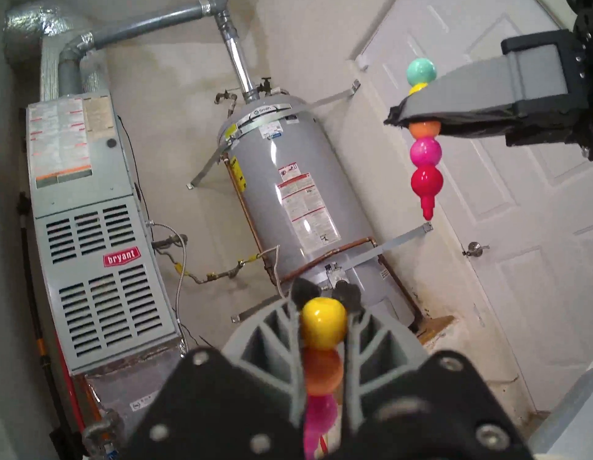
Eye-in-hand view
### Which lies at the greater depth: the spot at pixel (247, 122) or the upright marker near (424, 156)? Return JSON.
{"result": "spot at pixel (247, 122)"}

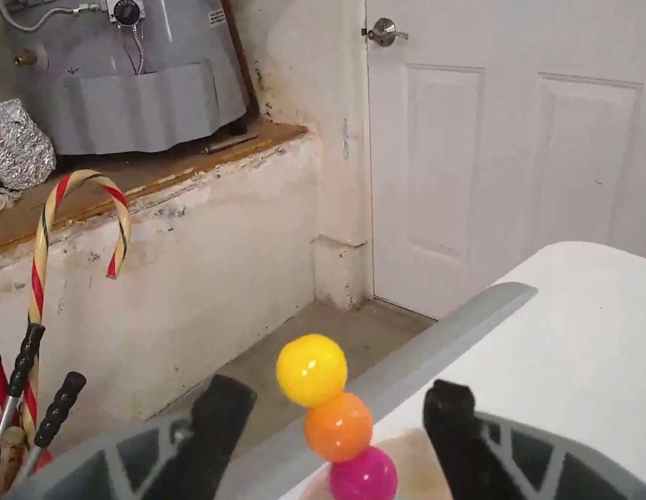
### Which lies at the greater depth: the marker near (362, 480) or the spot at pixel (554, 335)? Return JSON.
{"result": "spot at pixel (554, 335)"}

